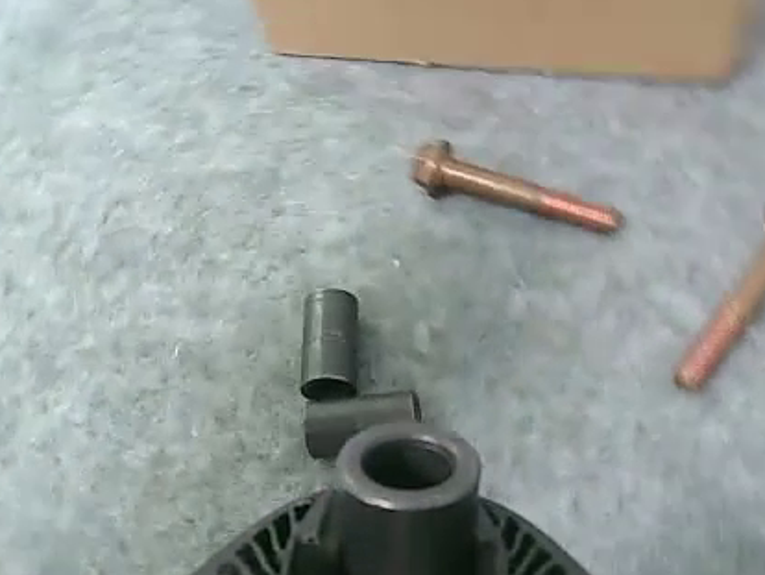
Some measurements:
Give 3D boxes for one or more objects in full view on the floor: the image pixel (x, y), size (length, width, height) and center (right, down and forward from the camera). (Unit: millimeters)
- rusty metal bolt: [435, 167]; [75, 16, 16]; [46, -31, 295] mm

